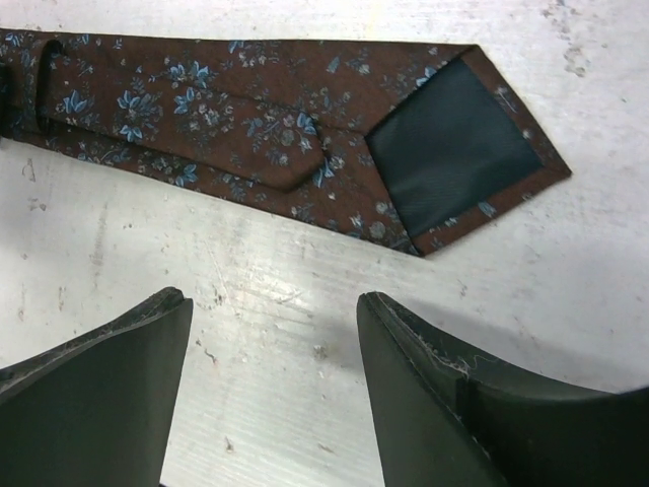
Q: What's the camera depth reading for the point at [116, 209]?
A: The point at [116, 209] appears at a camera distance of 8.9 in.
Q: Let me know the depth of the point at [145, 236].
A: The depth of the point at [145, 236] is 8.6 in.
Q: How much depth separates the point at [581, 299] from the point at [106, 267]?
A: Measured from the camera, the point at [106, 267] sits behind the point at [581, 299] by 2.7 in.
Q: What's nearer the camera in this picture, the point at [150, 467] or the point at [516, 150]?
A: Weighing the point at [150, 467] against the point at [516, 150] for camera distance, the nearer is the point at [150, 467].
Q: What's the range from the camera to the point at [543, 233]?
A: The distance between the lens and the point at [543, 233] is 6.4 in.
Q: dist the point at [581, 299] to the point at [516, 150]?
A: The distance from the point at [581, 299] to the point at [516, 150] is 2.2 in.
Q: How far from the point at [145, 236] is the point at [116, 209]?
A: As the crow flies, the point at [116, 209] to the point at [145, 236] is 1.0 in.
